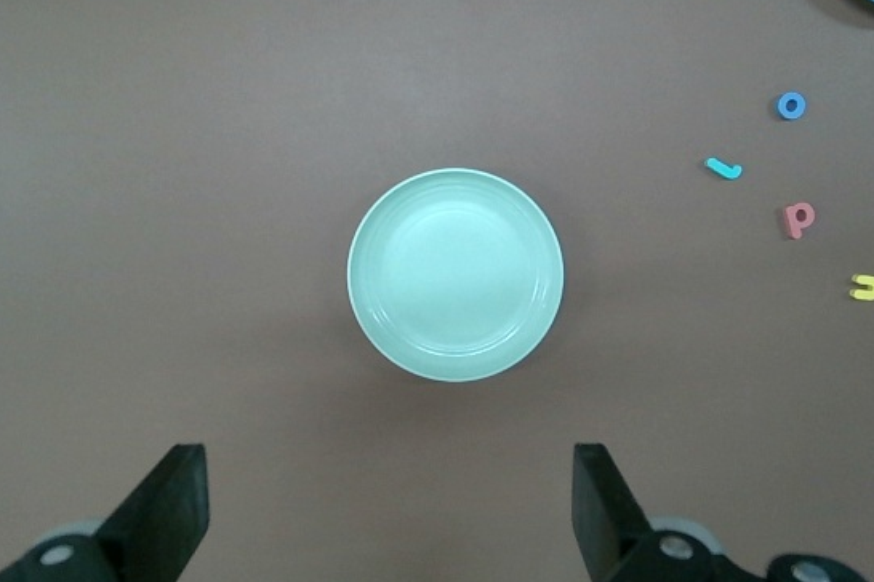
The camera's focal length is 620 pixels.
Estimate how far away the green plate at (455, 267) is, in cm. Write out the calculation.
Physical size: about 19.6 cm
Edges: (348, 275), (562, 275)
Apparent size = 562 - 348 = 214 px
Depth = focal length * physical size / apparent size = 620 * 19.6 / 214 = 56.8 cm
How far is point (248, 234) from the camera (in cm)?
59.4
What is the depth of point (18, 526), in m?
0.622
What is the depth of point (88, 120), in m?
0.587
